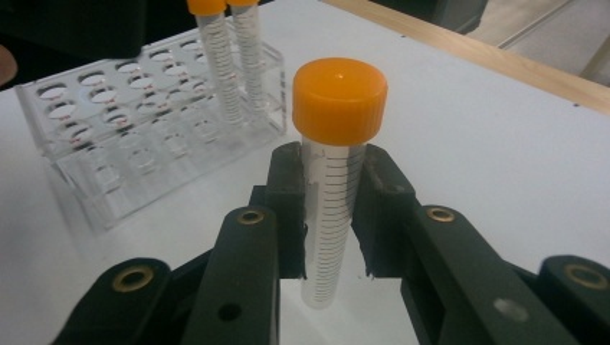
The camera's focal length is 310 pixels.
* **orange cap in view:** Yep.
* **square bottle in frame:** Nope.
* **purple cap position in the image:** No purple cap visible.
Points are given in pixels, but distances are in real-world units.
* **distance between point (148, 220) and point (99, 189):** 37mm.
